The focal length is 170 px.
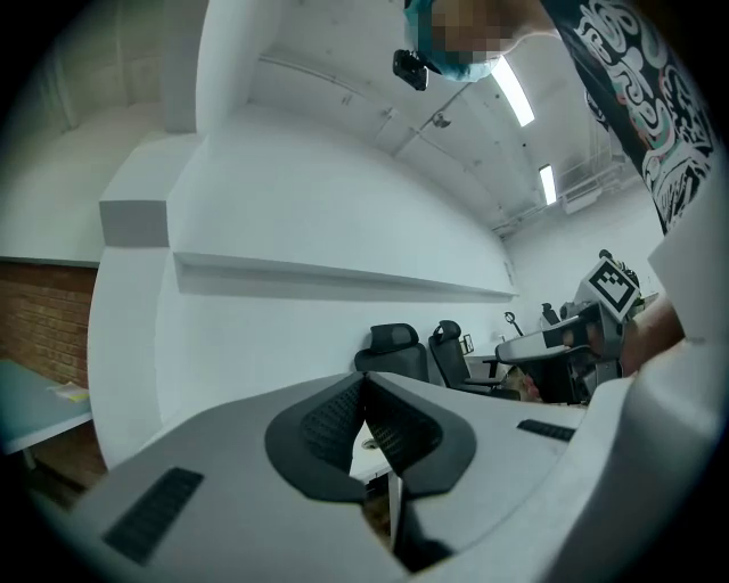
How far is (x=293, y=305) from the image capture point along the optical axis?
38.13 inches

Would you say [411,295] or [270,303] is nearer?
[270,303]

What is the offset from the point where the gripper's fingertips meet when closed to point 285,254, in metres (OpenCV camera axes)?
(-0.438, -0.241, 0.761)

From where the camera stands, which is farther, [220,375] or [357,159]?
[357,159]

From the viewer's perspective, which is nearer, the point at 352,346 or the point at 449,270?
the point at 352,346

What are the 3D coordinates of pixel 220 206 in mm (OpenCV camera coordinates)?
(-807, -462, 735)

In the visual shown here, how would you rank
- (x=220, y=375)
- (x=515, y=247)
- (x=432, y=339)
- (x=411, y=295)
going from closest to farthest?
(x=220, y=375)
(x=432, y=339)
(x=411, y=295)
(x=515, y=247)

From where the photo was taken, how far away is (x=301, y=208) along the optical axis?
3.303 feet

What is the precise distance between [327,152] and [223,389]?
1959mm

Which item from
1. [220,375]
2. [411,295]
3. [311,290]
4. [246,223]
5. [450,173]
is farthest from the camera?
[450,173]

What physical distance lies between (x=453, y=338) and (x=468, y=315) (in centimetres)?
70.4

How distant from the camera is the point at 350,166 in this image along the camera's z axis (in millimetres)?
1418

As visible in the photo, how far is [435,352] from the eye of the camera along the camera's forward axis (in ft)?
4.03

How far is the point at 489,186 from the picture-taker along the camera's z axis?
218.4 cm

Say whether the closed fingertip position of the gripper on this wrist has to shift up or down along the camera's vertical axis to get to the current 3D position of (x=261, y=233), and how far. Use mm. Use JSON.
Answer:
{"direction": "up", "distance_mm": 355}

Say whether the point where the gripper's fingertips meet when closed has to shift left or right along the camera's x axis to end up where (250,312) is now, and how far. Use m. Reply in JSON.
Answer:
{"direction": "left", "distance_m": 0.635}

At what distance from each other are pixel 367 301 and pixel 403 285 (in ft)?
1.36

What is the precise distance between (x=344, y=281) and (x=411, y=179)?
1708mm

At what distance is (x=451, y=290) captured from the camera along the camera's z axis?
5.915ft

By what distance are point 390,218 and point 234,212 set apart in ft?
3.86

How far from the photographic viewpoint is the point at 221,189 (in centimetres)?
75.5

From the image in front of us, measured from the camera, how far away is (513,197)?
2258 mm

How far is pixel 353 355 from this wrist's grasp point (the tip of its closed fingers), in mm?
1022

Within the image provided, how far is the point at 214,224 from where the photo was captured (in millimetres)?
701

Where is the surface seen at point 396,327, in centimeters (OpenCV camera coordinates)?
(22.7, 27.1, 118.2)

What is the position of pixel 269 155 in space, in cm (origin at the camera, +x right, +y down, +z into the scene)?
(-71.8, -100.9, 99.7)

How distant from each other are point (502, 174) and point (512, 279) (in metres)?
2.03
